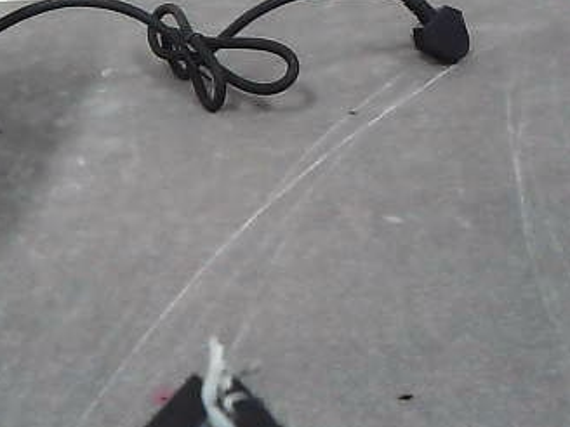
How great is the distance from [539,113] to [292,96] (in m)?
0.150

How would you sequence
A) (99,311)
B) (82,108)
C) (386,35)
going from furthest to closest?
1. (386,35)
2. (82,108)
3. (99,311)

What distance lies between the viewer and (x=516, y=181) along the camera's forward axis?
41.1cm

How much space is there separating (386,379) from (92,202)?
194 millimetres

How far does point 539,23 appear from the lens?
60.3 centimetres

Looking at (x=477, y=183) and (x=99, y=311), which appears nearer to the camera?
(x=99, y=311)

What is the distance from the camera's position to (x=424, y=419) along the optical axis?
27.7 cm

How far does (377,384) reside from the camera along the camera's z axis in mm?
292

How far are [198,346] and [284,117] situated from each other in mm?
214

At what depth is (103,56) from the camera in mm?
592

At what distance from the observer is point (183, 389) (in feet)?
0.385

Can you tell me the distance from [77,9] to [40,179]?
30.9 cm

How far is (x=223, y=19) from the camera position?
651 millimetres

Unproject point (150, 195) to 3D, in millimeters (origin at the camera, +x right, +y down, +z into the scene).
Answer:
(-72, -10, 416)

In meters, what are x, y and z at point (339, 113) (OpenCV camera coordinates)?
(0.033, -0.062, 0.491)

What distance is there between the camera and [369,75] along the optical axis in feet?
1.772

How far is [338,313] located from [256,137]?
170 mm

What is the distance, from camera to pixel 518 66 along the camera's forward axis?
539 mm

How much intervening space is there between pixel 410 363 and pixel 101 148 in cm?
24.7

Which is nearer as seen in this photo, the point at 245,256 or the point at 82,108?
the point at 245,256

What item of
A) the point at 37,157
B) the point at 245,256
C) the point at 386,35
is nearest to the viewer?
the point at 245,256

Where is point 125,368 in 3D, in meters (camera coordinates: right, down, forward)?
(-0.062, 0.061, 0.302)

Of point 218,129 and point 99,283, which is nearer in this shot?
point 99,283
